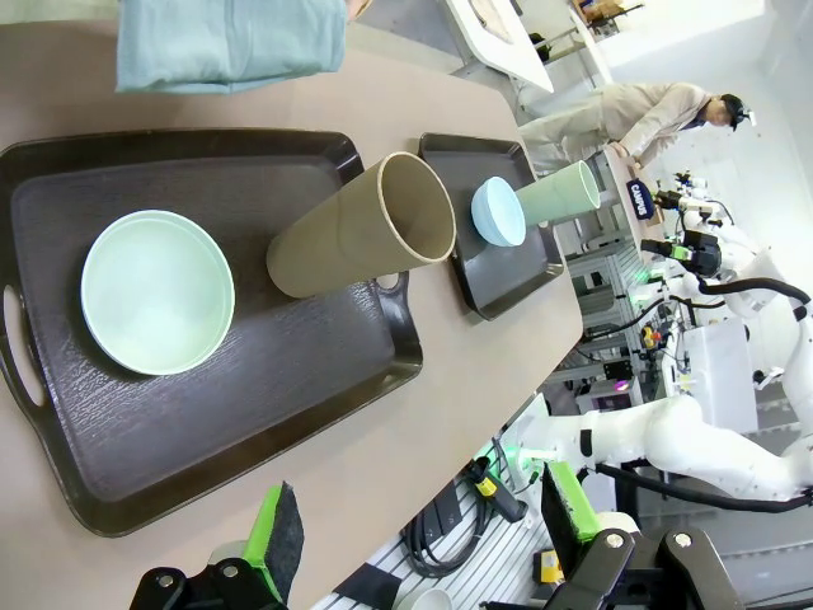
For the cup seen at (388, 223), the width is 0.076 m.
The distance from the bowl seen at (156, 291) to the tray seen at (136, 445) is 0.119 m.
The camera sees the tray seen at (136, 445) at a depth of 0.296 m.
